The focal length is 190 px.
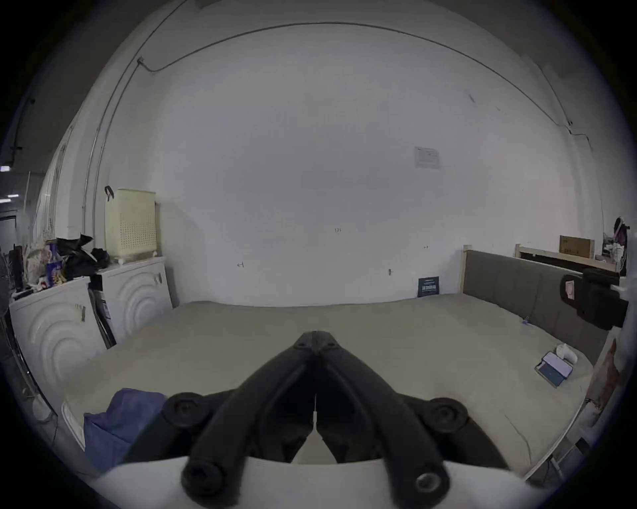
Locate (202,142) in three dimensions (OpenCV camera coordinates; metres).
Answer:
(-0.869, -0.841, 1.066)

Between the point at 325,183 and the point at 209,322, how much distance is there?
1064 mm

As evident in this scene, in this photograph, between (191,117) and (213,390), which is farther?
(191,117)

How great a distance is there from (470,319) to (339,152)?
1.227m

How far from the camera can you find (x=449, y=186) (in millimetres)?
1089

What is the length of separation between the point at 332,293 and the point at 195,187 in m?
1.226

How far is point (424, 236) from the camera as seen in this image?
3.747 ft

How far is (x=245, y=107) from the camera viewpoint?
102.6 cm

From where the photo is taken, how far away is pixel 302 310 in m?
1.086

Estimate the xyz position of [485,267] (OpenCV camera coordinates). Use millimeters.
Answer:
(1036, 79, 871)

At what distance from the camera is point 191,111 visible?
101.8 centimetres

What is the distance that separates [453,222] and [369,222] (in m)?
0.653

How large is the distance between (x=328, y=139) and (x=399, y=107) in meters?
0.638

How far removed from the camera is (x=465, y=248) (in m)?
1.098

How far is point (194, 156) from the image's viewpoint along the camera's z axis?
42.60 inches

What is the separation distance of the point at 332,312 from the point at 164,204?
4.948 feet

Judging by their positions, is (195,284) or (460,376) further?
(195,284)

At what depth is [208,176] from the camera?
3.629ft

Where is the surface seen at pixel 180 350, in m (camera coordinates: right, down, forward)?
(-0.582, 0.402, 0.583)

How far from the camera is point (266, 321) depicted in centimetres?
93.3

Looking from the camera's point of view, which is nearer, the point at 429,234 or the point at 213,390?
the point at 213,390
